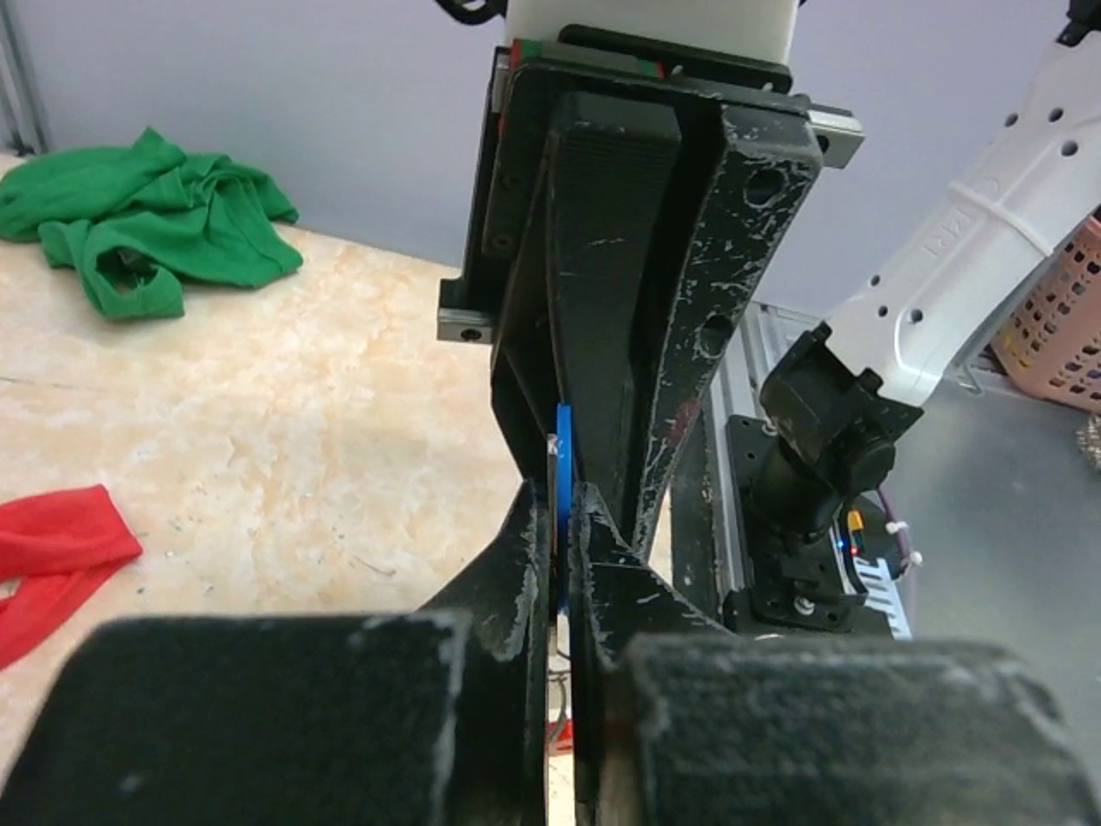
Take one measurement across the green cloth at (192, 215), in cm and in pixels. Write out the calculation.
True size ≈ 20.6 cm
Endpoints: (45, 252), (282, 193)
Apparent size = √((282 - 45)² + (252 - 193)²) = 244 px
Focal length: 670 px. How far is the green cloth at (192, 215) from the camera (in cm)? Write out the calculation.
Depth = focal length × true size / apparent size = 670 × 20.6 / 244 = 56.6 cm
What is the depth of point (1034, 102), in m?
0.331
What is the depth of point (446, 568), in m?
0.417
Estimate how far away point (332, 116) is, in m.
0.658
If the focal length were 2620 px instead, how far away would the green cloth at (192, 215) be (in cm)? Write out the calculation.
Depth = focal length × true size / apparent size = 2620 × 20.6 / 244 = 221.2 cm
